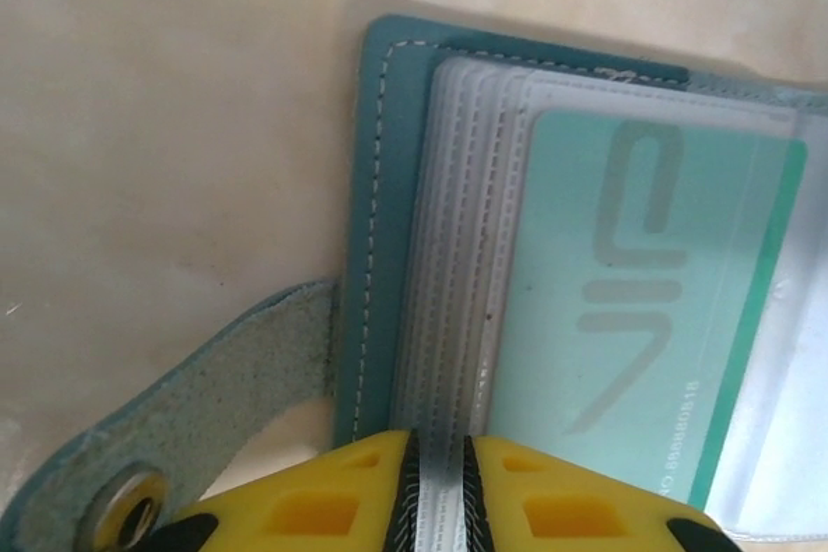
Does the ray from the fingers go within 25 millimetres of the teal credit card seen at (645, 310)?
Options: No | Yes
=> No
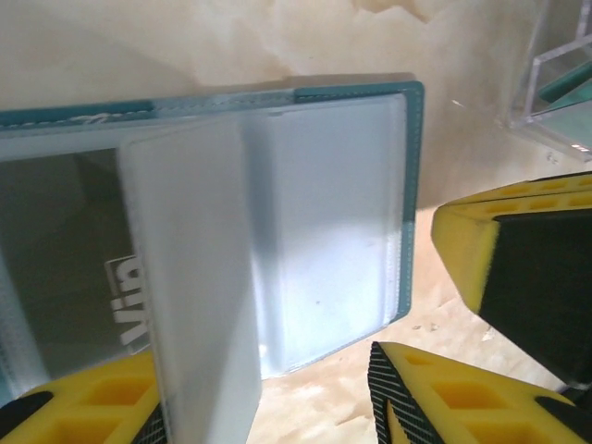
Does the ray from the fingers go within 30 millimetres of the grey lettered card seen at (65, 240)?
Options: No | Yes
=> No
